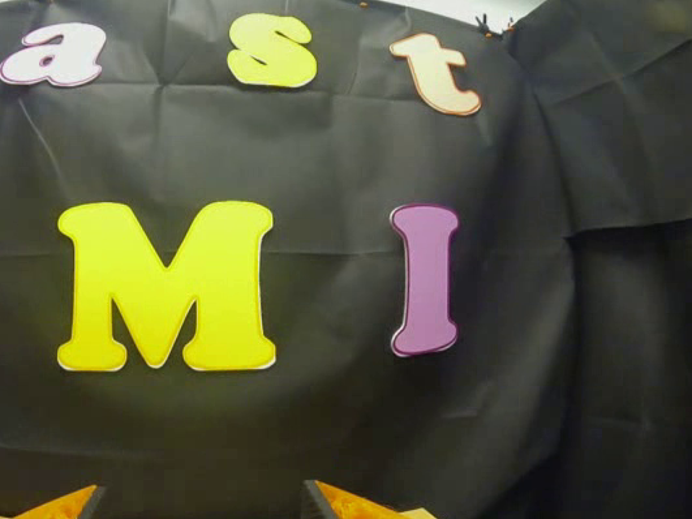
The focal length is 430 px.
Quick one: depth of point x=210, y=395? Answer: 610 mm
Distance of point x=270, y=17 from camera < 660 mm? Return a boolean. Answer: false
Work out how far point x=100, y=421 is from the camera's viewpoint. Answer: 541 mm
Which one is less deep in the scene, point x=69, y=71 or point x=103, y=433? Answer: point x=103, y=433
depth from camera for point x=129, y=7 Answer: 762 mm
In this picture, how far from the camera is point x=222, y=256? Answer: 673 mm
